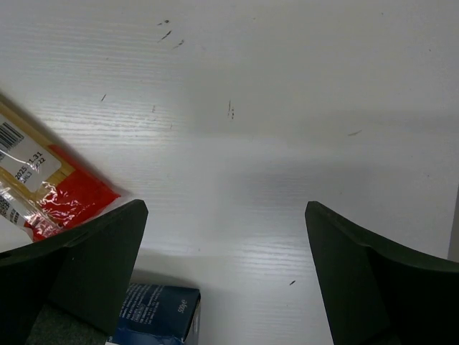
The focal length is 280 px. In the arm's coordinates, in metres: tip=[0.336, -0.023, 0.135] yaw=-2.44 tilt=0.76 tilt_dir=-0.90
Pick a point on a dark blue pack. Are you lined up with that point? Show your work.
Dark blue pack: pixel (160, 314)
Where the gripper would land, going straight down: (227, 176)
Error right in the image ≈ -0.055 m
Error up in the image ≈ -0.107 m
Image right, in the arm's axes = (cos(yaw), sin(yaw)) = (cos(-2.44), sin(-2.44)) = (-0.764, -0.645)
Image up, in the arm's axes = (-sin(yaw), cos(yaw)) = (0.645, -0.764)
Move = error right × image right + error up × image up = -0.055 × (-0.764, -0.645) + (-0.107) × (0.645, -0.764) = (-0.027, 0.117) m
Goal = tip + move = (0.336, -0.023) + (-0.027, 0.117) = (0.309, 0.094) m
Length of the move = √((-0.027)² + 0.117²) = 0.120 m
Lined up (within 0.02 m)? 0.120 ≥ 0.02, so no
